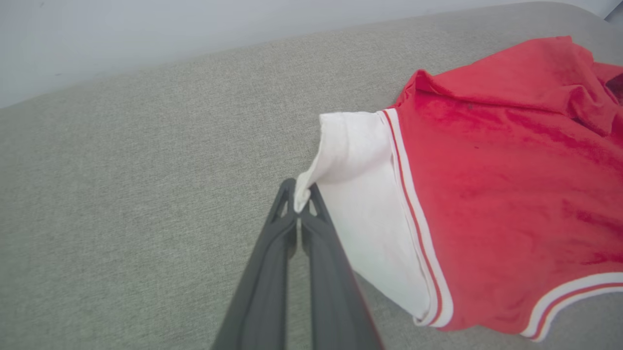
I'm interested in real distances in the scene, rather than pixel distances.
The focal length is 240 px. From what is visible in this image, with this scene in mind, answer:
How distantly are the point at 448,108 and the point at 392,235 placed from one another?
15.2 centimetres

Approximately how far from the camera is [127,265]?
0.174m

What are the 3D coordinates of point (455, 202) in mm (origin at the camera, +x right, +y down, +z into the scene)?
(120, 29, 194)

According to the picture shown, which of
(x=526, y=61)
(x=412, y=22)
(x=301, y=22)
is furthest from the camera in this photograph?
(x=301, y=22)

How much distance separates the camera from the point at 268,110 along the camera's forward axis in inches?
9.81

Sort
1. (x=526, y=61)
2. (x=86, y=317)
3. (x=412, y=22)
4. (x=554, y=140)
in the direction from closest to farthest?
(x=86, y=317)
(x=554, y=140)
(x=526, y=61)
(x=412, y=22)

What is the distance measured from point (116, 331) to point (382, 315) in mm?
182

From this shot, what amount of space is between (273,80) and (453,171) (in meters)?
0.209

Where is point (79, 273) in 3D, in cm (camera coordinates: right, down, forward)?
(-17.4, 8.1, 17.1)

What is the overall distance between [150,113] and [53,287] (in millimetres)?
172

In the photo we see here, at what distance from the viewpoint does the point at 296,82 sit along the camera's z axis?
272 mm

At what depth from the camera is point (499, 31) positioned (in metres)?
0.338

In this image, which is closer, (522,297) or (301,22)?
(522,297)

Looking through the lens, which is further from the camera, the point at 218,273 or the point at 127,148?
the point at 127,148

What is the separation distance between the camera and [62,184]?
0.684ft

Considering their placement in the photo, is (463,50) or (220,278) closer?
(220,278)

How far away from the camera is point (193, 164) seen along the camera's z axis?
8.52 inches

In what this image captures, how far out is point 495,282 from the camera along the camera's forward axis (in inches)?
6.55

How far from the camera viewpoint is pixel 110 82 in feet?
0.952

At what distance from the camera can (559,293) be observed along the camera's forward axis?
165 mm

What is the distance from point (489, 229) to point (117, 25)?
56.5 cm

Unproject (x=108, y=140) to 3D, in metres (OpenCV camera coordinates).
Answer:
(-0.202, -0.027, 0.234)

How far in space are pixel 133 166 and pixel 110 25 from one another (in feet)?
1.039
